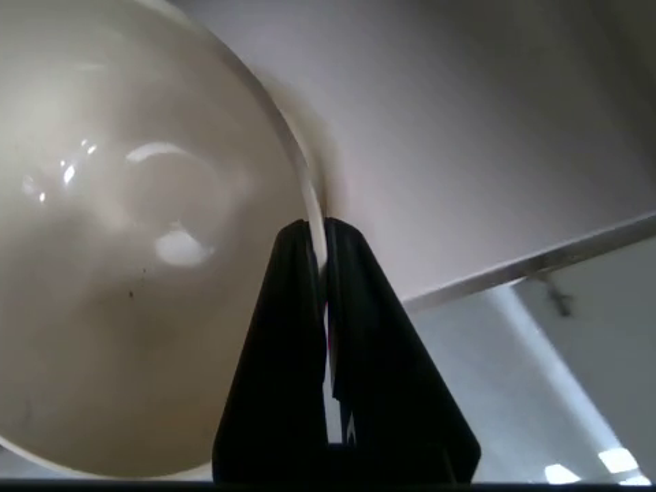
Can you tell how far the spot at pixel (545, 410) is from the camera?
57.2 centimetres
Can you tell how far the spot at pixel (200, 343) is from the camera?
18.7 centimetres
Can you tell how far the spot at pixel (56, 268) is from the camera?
18.8 centimetres
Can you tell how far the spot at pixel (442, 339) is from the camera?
60.8 centimetres
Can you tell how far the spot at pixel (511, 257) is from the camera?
20.7 centimetres
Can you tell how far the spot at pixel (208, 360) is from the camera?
18.0 centimetres
